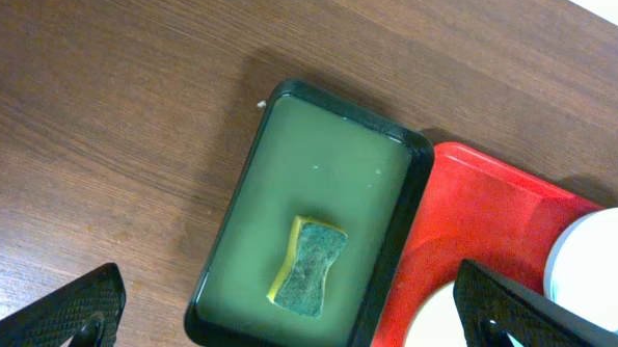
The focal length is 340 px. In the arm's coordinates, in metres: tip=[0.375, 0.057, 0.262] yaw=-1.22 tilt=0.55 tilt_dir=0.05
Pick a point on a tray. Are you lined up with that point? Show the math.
Tray: pixel (249, 190)
Going straight down, the gripper lands at: (246, 207)
Offset right in the picture ≈ 0.003 m
Offset up in the picture ≈ 0.018 m
Picture right, in the arm's axes = (cos(yaw), sin(yaw)) = (cos(-1.22), sin(-1.22)) = (0.344, -0.939)
Picture up, in the arm's axes = (-sin(yaw), cos(yaw)) = (0.939, 0.344)
Move = offset right × picture right + offset up × picture up = 0.003 × (0.344, -0.939) + 0.018 × (0.939, 0.344) = (0.018, 0.003) m
Target = tip + move = (0.375, 0.057) + (0.018, 0.003) = (0.393, 0.060) m
Length of the move = √(0.018² + 0.003²) = 0.018 m
Lined up (within 0.02 m)? 0.018 < 0.02, so yes
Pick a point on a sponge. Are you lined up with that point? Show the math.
Sponge: pixel (307, 267)
Going straight down, the gripper lands at: (246, 207)
Offset right in the picture ≈ 0.062 m
Offset up in the picture ≈ -0.059 m
Picture right, in the arm's axes = (cos(yaw), sin(yaw)) = (cos(-1.22), sin(-1.22)) = (0.344, -0.939)
Picture up, in the arm's axes = (-sin(yaw), cos(yaw)) = (0.939, 0.344)
Move = offset right × picture right + offset up × picture up = 0.062 × (0.344, -0.939) + (-0.059) × (0.939, 0.344) = (-0.034, -0.079) m
Target = tip + move = (0.375, 0.057) + (-0.034, -0.079) = (0.341, -0.022) m
Length of the move = √((-0.034)² + (-0.079)²) = 0.086 m
Lined up (within 0.02 m)? 0.086 ≥ 0.02, so no
